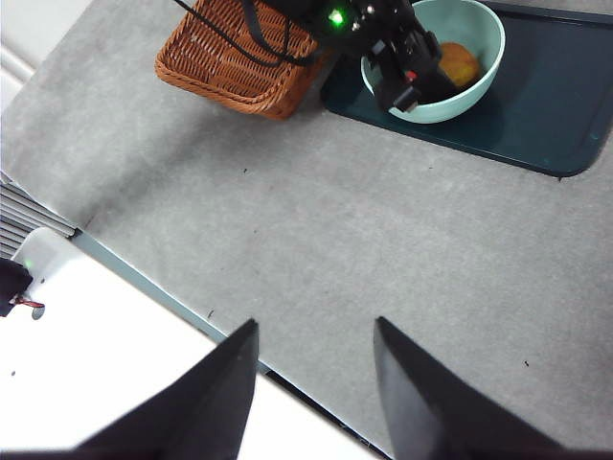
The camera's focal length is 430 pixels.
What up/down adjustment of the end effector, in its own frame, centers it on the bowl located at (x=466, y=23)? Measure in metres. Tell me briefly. It's 0.103 m up.
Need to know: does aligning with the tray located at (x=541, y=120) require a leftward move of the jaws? No.
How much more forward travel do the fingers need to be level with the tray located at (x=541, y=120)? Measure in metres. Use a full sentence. Measured along the approach axis, the fingertips are short of the tray located at (x=541, y=120) by 0.275 m.
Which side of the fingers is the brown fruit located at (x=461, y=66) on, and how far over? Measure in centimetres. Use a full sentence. The side-to-side move that centers the gripper on the brown fruit located at (x=461, y=66) is 12.6 cm to the right.
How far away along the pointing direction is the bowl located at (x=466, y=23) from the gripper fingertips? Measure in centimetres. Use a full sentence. The gripper's remaining advance to be level with the bowl located at (x=466, y=23) is 32.7 cm.
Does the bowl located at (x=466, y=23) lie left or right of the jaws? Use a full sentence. To bring the tool in line with the bowl located at (x=466, y=23), nudge it right.
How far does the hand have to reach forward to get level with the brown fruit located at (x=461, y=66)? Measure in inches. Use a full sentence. Counting only the direction the gripper points, the brown fruit located at (x=461, y=66) is ahead of the jaw tips by 11.6 in.
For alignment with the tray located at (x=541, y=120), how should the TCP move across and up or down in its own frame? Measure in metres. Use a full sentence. It's 0.194 m to the right and 0.024 m up in the gripper's frame.
